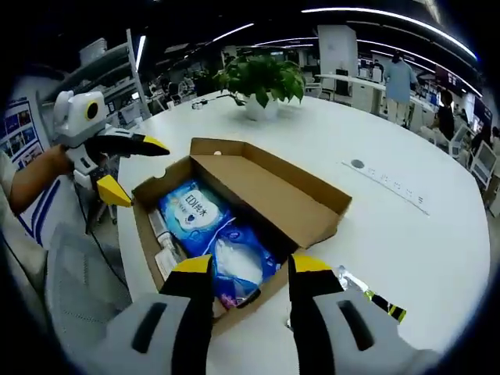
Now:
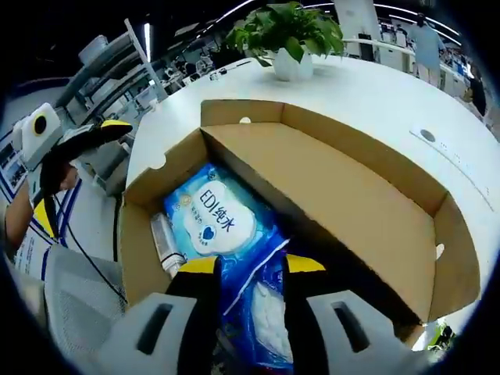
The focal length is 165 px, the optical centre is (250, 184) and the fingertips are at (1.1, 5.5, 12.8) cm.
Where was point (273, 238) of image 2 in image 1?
[227, 217]
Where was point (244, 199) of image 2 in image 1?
[213, 200]
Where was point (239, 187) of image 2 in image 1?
[211, 193]
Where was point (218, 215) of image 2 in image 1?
[197, 208]
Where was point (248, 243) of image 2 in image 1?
[214, 221]
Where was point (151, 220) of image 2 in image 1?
[148, 212]
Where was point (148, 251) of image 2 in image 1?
[147, 232]
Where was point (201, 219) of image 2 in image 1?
[186, 211]
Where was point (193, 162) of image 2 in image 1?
[181, 177]
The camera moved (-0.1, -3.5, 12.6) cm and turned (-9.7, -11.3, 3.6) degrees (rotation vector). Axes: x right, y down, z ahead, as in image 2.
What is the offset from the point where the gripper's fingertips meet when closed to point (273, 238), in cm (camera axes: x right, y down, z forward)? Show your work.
Same point in image 1: (227, 217)
Lens distortion: small
With the camera's turn undone = (227, 217) rotated by (9.7, 11.3, -3.6) degrees = (261, 189)
Shift in y = 189 - 238 = -49 px
Pixels from centre = 189 - 184 = 5 px
Depth = (focal length * move down - pixels from centre * move ahead) / shift = (165 * (-3.5) - 5 * 12.6) / (-49) = (-577.5 - 63) / (-49) = -640.5 / (-49) = 13.1 cm
Right of the camera = (x - centre x) * depth / focal length = (273 - 250) * 13.1 / 165 = 1.8 cm
Down from the camera = (y - centre y) * depth / focal length = (238 - 184) * 13.1 / 165 = 4.3 cm
From the fingertips = (right, down, depth) - fingertips = (1.8, 4.3, 13.1) - (1.1, 5.5, 12.8) = (0.7, -1.2, 0.3) cm
Would closing now pinch that exact spot? maybe
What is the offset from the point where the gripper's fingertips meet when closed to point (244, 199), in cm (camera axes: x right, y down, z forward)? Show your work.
Same point in image 1: (213, 200)
Lens distortion: small
With the camera's turn undone = (213, 200) rotated by (9.7, 11.3, -3.6) degrees = (246, 173)
Shift in y = 173 - 199 = -26 px
Pixels from centre = 173 - 184 = -11 px
Depth = (focal length * move down - pixels from centre * move ahead) / shift = (165 * (-3.5) - (-11) * 12.6) / (-26) = (-577.5 - (-138.6)) / (-26) = -438.9 / (-26) = 16.9 cm
Right of the camera = (x - centre x) * depth / focal length = (244 - 250) * 16.9 / 165 = -0.6 cm
Down from the camera = (y - centre y) * depth / focal length = (199 - 184) * 16.9 / 165 = 1.5 cm
From the fingertips = (right, down, depth) - fingertips = (-0.6, 1.5, 16.9) - (1.1, 5.5, 12.8) = (-1.7, -4.0, 4.1) cm
Would closing now pinch that exact spot? no
